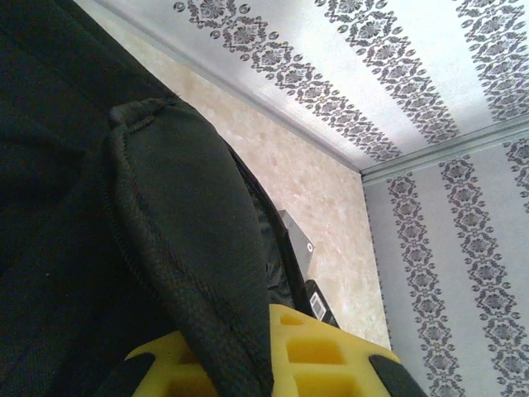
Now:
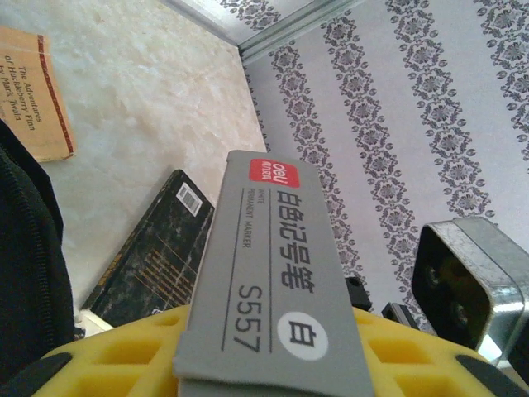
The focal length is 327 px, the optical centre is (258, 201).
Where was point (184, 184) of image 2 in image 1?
[315, 293]
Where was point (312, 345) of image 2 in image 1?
moved
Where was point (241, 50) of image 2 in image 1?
[363, 175]
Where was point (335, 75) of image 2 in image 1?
[450, 208]
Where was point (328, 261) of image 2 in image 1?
moved
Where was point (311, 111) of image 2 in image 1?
[422, 236]
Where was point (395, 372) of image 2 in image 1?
on the gripper
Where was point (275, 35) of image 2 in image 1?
[395, 167]
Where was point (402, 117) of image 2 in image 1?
[521, 259]
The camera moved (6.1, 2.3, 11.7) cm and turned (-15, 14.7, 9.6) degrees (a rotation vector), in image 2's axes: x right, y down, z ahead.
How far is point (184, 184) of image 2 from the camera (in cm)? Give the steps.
Same point in image 1: (315, 293)
Lens distortion: small
Without the rotation = (315, 293) rotated by (15, -14.7, -9.6) degrees = (237, 201)
Disparity in x = 237 - 184 = 53 px
Pixels from centre = 237 - 258 = -21 px
Depth = (focal length * move right - pixels from centre * move ahead) / disparity = (327 * 6.1 - (-21) * 11.7) / 53 = (1994.7 - (-245.7)) / 53 = 2240.4 / 53 = 42.3 cm
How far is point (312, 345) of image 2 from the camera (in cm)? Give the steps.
Same point in image 1: it moved, so can't triangulate
Depth by eye ~ 6.0 cm
